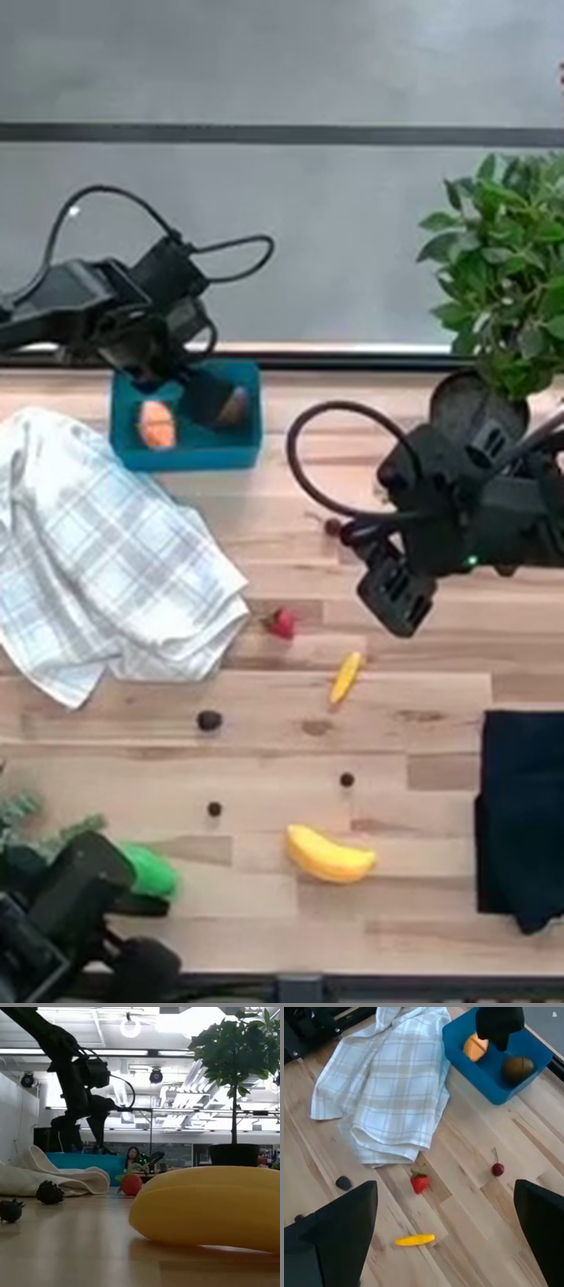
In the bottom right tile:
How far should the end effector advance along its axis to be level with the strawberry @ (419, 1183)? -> That'd be 28.2 cm.
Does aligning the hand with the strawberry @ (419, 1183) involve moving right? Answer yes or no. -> No.
